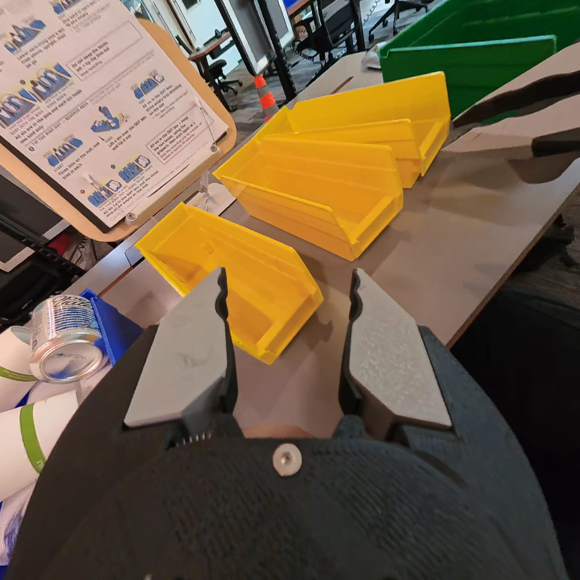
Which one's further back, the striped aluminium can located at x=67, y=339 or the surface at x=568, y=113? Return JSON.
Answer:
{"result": "striped aluminium can located at x=67, y=339"}
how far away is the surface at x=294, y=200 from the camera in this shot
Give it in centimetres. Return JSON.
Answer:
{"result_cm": 28.2}
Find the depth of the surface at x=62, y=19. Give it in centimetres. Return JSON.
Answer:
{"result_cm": 37.4}
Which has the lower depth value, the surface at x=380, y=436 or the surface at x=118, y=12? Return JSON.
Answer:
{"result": "surface at x=380, y=436"}
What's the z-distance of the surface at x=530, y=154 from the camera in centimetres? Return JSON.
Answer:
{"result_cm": 15.8}
